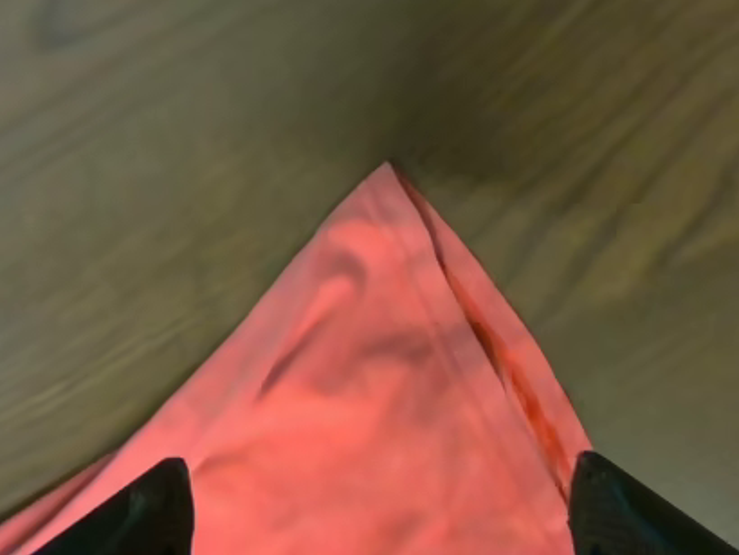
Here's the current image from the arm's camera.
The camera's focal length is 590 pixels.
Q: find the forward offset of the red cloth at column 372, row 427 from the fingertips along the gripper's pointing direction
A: Something like 133 millimetres.
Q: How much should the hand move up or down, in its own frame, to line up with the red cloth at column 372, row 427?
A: You'd move 88 millimetres down.
